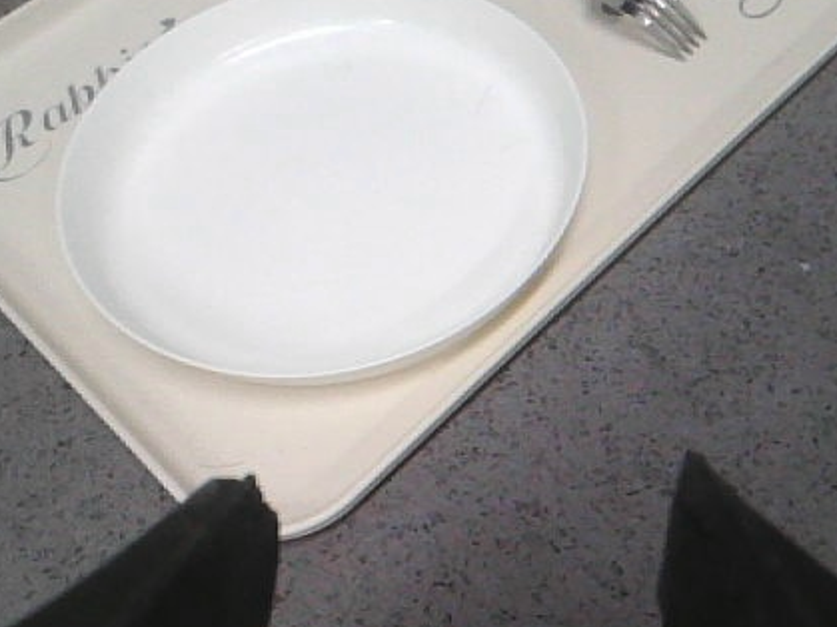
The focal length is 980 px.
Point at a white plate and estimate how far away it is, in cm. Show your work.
Pixel: (332, 170)
Edges: (60, 178), (582, 178)
Apparent size = 582 − 60 = 522 px
Actual size ≈ 18.2 cm
Depth = focal length × actual size ÷ apparent size = 980 × 18.2 ÷ 522 = 34.2 cm
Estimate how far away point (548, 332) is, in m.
0.318
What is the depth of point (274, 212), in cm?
35.0
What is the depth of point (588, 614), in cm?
26.9
